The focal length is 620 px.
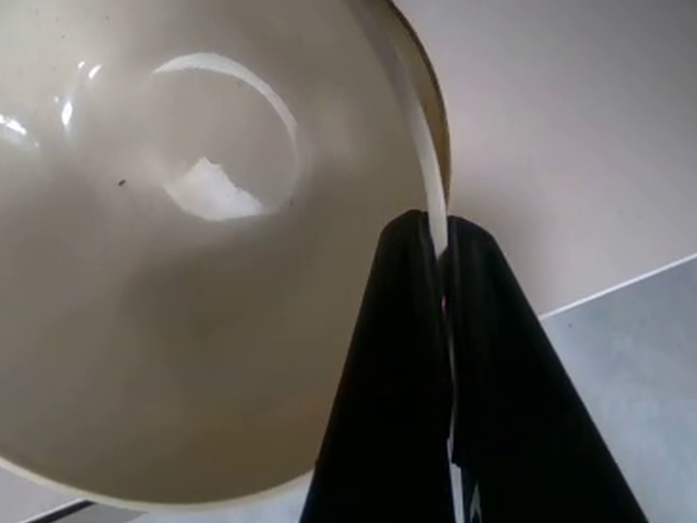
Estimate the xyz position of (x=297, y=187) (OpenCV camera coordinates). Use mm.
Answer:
(-15, -23, 191)

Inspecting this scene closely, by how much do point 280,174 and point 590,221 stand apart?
0.096 m

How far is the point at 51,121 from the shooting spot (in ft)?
0.621

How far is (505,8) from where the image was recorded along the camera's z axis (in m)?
0.201

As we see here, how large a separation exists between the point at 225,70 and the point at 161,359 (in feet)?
0.291

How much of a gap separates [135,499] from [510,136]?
152mm

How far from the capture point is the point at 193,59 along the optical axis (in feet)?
0.610

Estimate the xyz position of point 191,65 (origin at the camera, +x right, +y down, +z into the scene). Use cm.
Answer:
(-4.6, -5.9, 18.8)

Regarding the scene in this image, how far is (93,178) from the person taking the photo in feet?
0.651

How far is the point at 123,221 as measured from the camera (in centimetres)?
20.1

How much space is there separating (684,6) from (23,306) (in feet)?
0.709

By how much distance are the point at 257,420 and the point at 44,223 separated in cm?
8.8

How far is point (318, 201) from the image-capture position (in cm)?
18.7

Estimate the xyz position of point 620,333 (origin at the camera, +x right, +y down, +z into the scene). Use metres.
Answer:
(0.250, 0.066, 0.555)

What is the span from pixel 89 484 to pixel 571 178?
0.163 metres

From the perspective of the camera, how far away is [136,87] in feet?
0.629

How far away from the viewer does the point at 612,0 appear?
18.8 cm

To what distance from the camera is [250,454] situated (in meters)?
0.170
